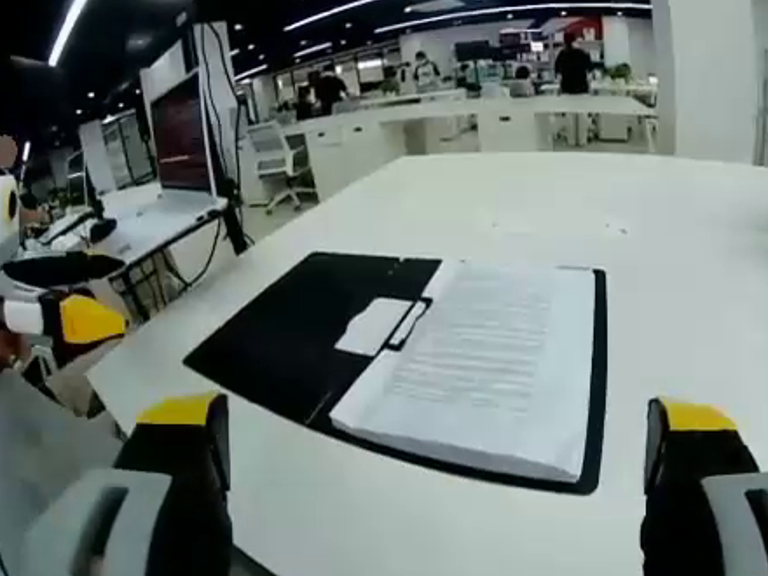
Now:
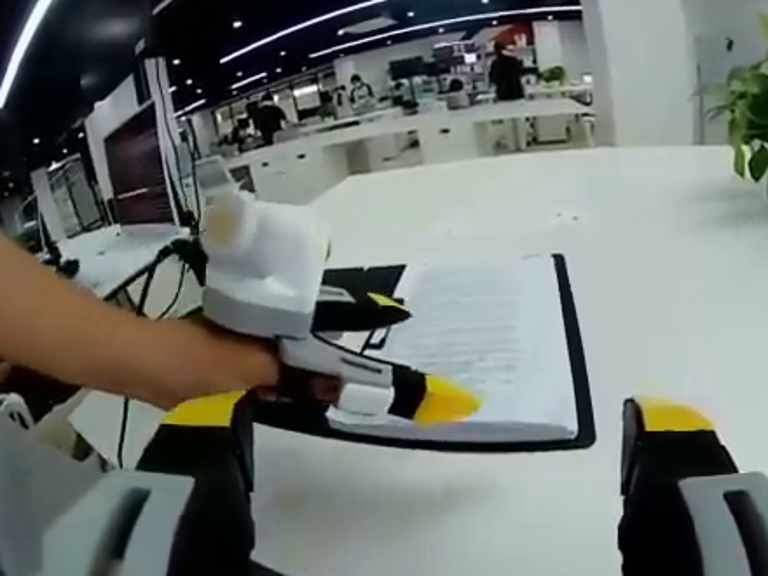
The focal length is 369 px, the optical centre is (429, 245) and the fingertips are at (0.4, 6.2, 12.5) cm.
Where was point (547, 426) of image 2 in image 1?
[550, 467]
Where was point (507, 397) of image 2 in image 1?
[517, 426]
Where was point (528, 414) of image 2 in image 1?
[533, 450]
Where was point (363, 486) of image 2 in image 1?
[363, 493]
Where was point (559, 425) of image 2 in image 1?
[562, 468]
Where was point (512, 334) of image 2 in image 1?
[535, 355]
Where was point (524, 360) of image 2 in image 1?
[542, 387]
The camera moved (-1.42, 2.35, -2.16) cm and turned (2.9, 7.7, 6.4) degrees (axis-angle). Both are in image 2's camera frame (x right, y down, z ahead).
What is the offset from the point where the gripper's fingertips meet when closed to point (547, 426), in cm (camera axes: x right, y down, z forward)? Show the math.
Same point in image 1: (550, 467)
Lens distortion: too large to triangulate
Depth by eye ≈ 24.8 cm
Right of the camera ≈ 9.0 cm
Down from the camera ≈ 13.9 cm
Offset = (right, down, depth) − fingertips = (9.0, 13.9, 24.8) − (0.4, 6.2, 12.5) = (8.6, 7.7, 12.3) cm
Would the fingertips close on that exact spot? no
